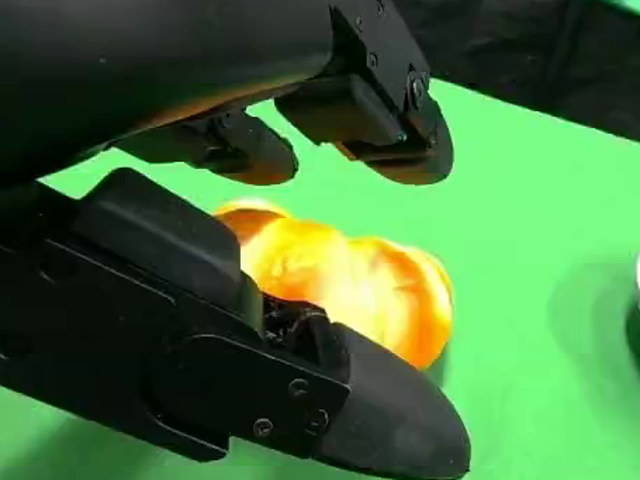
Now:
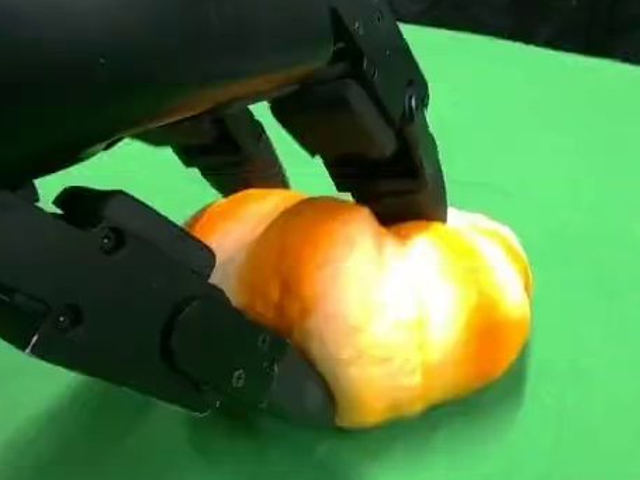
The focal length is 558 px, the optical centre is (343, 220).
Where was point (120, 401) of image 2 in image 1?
hidden
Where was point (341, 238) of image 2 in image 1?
[313, 245]
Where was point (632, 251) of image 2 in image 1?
[540, 279]
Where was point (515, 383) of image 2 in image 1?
[435, 370]
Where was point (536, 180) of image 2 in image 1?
[472, 215]
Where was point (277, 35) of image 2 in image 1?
on the gripper
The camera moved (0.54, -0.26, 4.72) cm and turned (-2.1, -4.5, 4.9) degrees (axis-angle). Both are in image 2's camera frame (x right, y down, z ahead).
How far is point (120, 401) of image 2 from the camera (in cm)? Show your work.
In image 1: hidden, so can't triangulate
Depth: about 15.4 cm
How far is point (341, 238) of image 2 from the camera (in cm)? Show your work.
In image 1: (313, 245)
Lens distortion: small
With the camera's turn undone = (313, 245) rotated by (2.1, 4.5, -4.9) degrees = (358, 225)
Disparity in x = 358 - 341 = 17 px
Pixels from centre = 358 - 343 = 15 px
Depth = (focal length * move right - pixels from centre * move ahead) / disparity = (558 * 0.54 - 15 * 4.72) / 17 = (301.32 - 70.8) / 17 = 230.52 / 17 = 13.6 cm
